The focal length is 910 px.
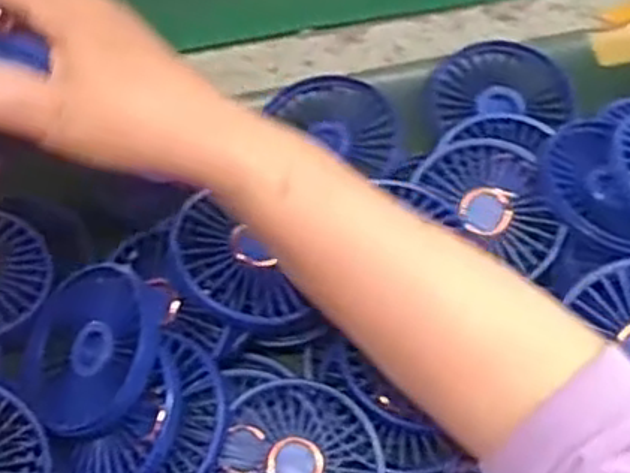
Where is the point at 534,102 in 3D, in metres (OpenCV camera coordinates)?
(0.132, -0.080, 0.578)

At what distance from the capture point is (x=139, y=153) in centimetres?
33.6

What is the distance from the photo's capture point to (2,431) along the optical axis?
436mm

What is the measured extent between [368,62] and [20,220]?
23.8 centimetres

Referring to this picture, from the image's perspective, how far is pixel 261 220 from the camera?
358 millimetres

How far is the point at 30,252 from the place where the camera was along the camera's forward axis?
494 millimetres

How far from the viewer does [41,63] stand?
1.188ft

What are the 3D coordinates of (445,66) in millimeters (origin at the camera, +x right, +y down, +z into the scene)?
(78, -103, 578)

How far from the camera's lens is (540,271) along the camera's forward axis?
1.675ft

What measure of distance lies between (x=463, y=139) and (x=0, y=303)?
276mm

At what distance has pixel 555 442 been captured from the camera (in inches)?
14.43

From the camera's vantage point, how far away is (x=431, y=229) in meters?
0.378

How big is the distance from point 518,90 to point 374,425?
235mm

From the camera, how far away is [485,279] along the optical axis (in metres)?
0.379

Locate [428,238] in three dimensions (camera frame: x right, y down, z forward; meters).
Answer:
(0.045, 0.002, 0.377)

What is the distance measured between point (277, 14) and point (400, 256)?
0.340 meters
